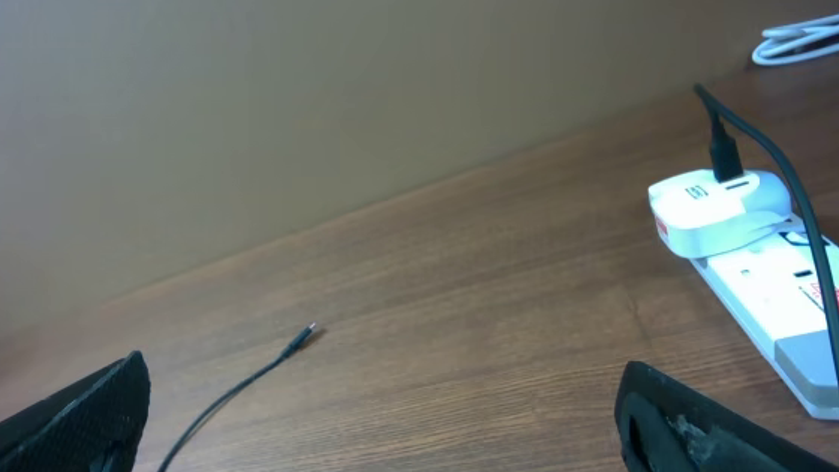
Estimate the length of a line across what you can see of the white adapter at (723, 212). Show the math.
Physical size ~ 5.0 cm
Edge pixels: (712, 173), (734, 249)
Size in pixels = sqrt((734 - 712)**2 + (249 - 173)**2) = 79 px
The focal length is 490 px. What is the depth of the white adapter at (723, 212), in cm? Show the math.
Distance from the camera = focal length * physical size / size in pixels = 490 * 5.0 / 79 = 31.0 cm
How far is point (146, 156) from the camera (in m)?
0.648
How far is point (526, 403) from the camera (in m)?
0.292
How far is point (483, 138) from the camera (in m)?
0.598
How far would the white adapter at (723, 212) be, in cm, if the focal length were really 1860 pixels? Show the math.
Distance from the camera = focal length * physical size / size in pixels = 1860 * 5.0 / 79 = 117.7 cm
